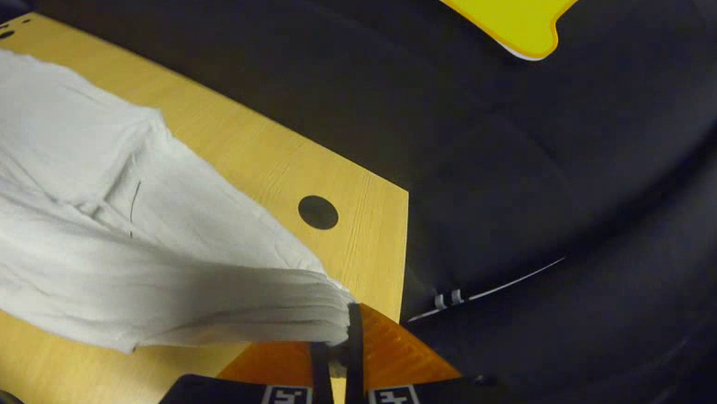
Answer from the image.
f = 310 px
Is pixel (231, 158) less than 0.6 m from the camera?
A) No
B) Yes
B
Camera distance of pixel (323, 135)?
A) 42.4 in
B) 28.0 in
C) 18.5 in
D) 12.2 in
C
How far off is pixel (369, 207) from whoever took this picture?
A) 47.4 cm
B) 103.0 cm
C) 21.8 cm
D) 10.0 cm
A
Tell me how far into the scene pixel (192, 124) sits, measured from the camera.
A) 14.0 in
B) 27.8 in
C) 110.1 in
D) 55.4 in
A
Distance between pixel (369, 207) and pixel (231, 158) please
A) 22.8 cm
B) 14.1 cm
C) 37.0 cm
A
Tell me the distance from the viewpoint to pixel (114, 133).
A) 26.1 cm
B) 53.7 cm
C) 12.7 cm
A
